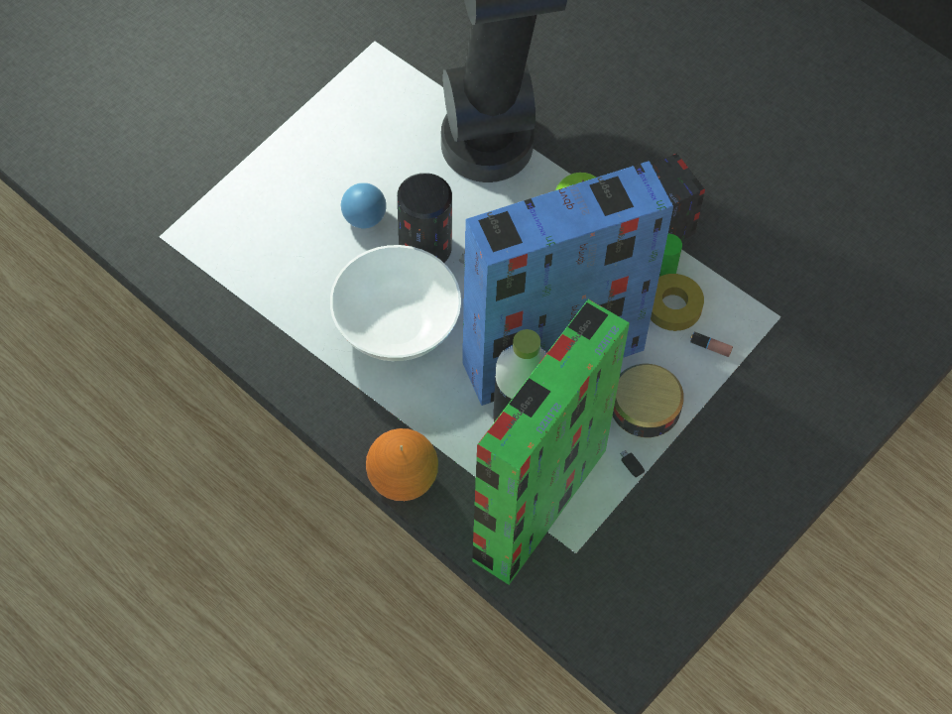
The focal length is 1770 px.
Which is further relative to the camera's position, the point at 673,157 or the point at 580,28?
the point at 580,28

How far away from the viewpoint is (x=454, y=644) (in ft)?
8.592

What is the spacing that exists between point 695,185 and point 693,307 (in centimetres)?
14.8

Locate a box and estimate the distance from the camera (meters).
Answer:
[562,265], 1.893 meters

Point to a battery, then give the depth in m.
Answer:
(711, 344), 2.140 m

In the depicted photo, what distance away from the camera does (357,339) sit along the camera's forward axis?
6.986 feet

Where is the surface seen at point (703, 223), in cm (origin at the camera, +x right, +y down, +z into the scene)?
(28.8, -16.9, 224.2)

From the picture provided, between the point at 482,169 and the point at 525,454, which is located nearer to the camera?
the point at 525,454

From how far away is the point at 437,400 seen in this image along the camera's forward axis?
2.112 meters

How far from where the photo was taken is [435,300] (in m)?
2.162

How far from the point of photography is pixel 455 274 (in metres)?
2.198

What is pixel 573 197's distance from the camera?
6.159 ft

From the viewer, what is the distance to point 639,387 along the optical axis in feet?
6.841

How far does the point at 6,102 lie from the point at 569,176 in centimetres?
74.6

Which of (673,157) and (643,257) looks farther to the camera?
(673,157)

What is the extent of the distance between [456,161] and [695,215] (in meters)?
0.310

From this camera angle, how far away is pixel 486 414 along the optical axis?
2.104 metres

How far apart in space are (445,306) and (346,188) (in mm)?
227

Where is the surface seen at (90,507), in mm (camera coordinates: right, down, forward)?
(-590, 230, 2716)
